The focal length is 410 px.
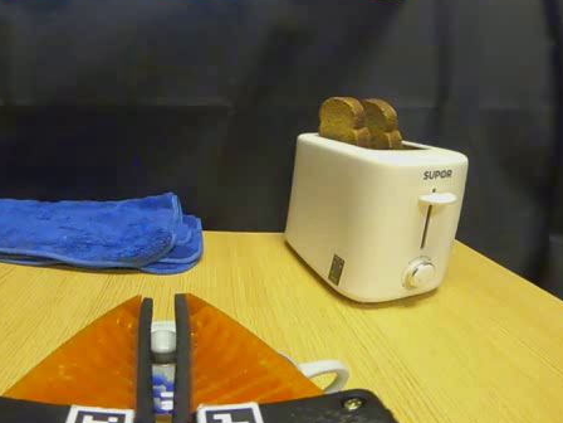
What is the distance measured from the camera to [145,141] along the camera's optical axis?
0.51 metres

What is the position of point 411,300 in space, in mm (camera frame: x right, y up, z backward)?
(148, -114, -423)

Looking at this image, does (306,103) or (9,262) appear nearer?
(9,262)

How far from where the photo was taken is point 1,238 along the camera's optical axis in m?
0.38

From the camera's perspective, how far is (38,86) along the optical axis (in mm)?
432

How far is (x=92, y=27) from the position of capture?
16.68 inches

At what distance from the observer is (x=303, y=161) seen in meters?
0.50

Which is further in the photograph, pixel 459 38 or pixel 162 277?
pixel 459 38

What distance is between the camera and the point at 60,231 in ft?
1.36

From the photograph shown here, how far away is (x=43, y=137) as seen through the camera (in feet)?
1.53

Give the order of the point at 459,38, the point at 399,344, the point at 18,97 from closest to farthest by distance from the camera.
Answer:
the point at 399,344 < the point at 18,97 < the point at 459,38

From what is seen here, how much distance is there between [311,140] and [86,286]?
0.32 m

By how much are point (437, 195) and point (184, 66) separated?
0.36 meters

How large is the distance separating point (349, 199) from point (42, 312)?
311 mm

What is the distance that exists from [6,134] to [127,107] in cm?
18.2

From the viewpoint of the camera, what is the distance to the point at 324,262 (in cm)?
44.1

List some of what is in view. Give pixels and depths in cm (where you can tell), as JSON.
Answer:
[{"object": "black cloth", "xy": [547, 40]}, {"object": "lid", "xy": [163, 343]}, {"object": "white toaster", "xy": [376, 214], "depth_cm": 37.0}, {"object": "bench", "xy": [485, 368]}, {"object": "blue towel", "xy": [57, 232], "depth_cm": 41.1}]

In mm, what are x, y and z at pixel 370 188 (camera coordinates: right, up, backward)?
(83, 21, -370)
